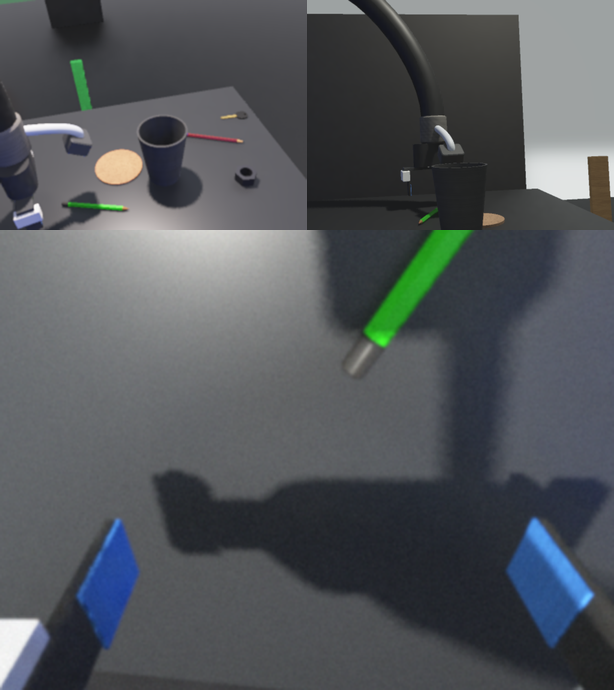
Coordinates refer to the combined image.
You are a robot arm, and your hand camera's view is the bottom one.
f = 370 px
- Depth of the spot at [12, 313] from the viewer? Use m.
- ~0.091 m
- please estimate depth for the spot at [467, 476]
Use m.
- ~0.127 m
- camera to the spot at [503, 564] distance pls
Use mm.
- ~156 mm
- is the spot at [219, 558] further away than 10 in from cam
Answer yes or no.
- No
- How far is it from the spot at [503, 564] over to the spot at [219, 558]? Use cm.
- ~11.4 cm
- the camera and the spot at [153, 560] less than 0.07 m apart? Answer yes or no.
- No
